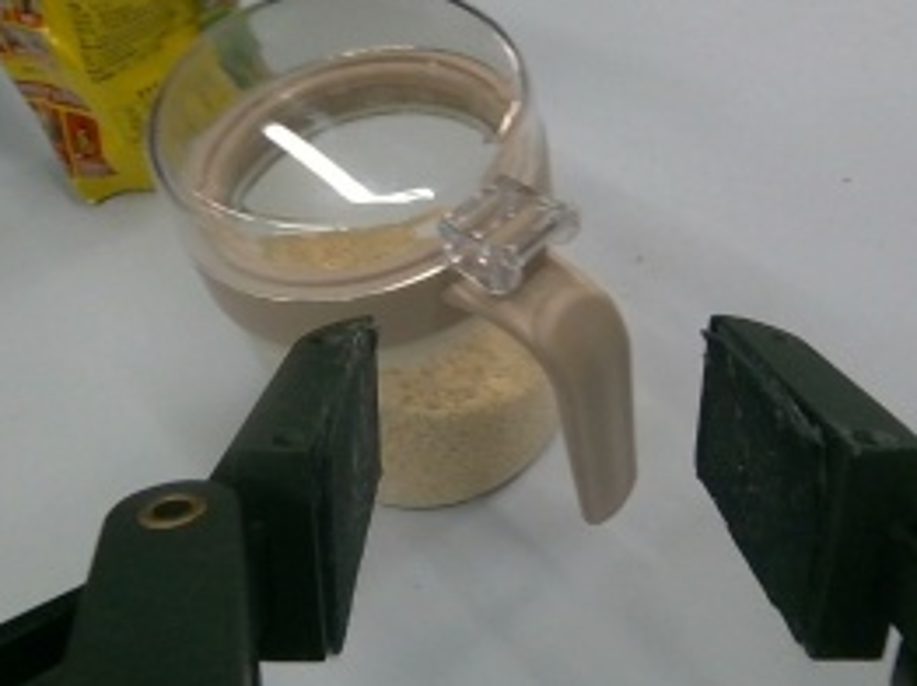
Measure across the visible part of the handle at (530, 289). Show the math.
True size: about 5.8 cm
Endpoints: (474, 200), (635, 455)
Size in the image = sqrt((635 - 474)^2 + (455 - 200)^2) = 302 px
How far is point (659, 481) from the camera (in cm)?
20.4
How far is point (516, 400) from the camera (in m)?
0.181
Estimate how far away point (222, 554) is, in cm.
6.3
